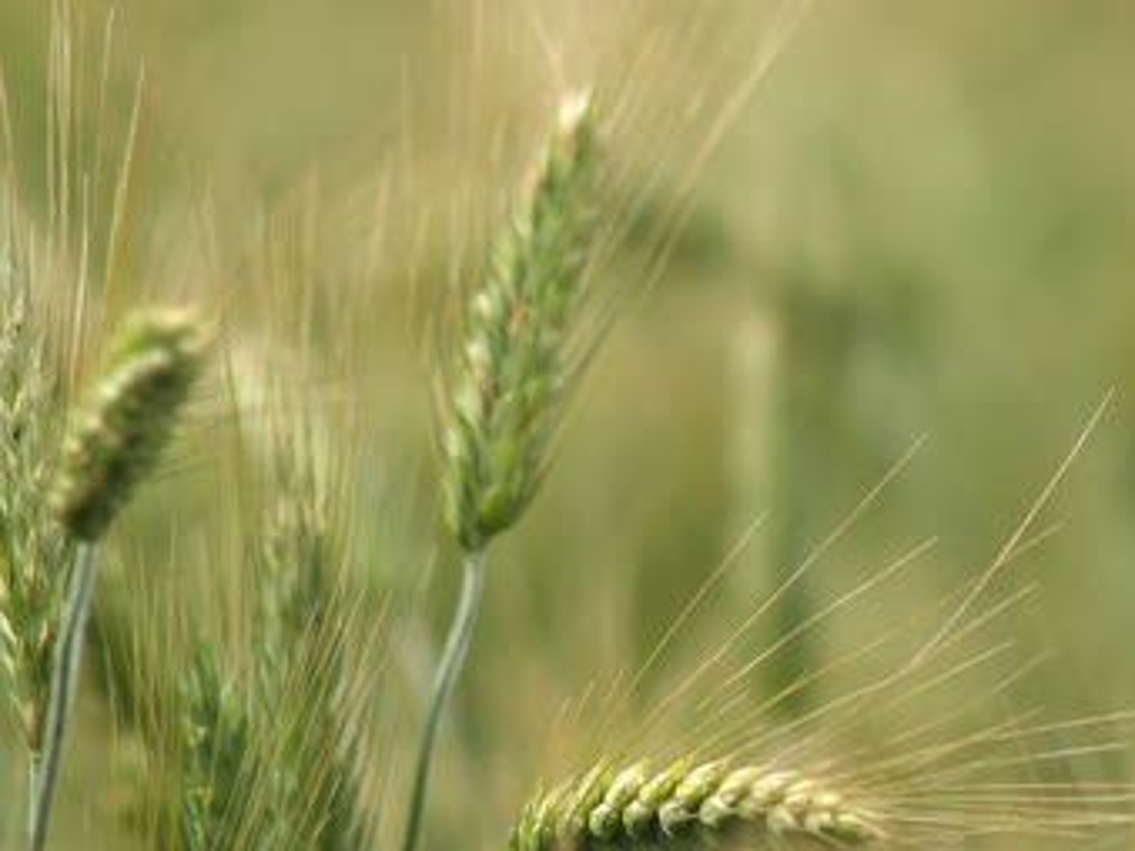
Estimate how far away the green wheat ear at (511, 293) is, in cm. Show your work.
Edges: (567, 96), (485, 546)
Real size: about 9.3 cm
Size in the image = sqrt((567 - 485)^2 + (546 - 96)^2) = 457 px
Focal length: about 7680 px
Distance = focal length * real size / size in the image = 7680 * 9.3 / 457 = 156.3 cm
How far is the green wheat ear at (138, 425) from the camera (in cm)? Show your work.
Edges: (187, 307), (66, 535)
Real size: about 4.9 cm
Size in the image = sqrt((187 - 66)^2 + (535 - 307)^2) = 258 px
Distance = focal length * real size / size in the image = 7680 * 4.9 / 258 = 145.9 cm
